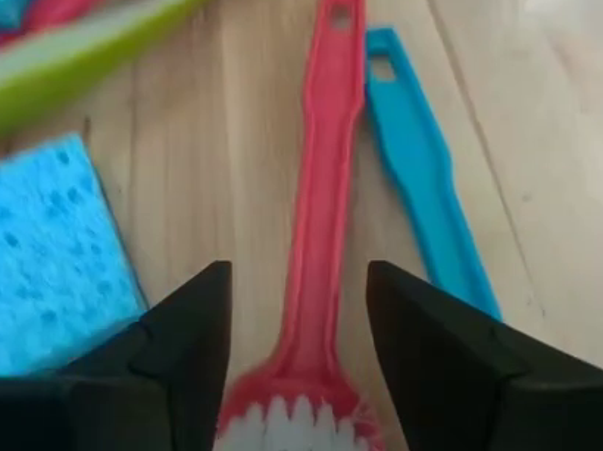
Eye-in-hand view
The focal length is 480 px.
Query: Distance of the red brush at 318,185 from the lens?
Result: 14.5 cm
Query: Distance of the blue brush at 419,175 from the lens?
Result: 15.3 cm
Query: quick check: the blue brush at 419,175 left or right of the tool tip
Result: right
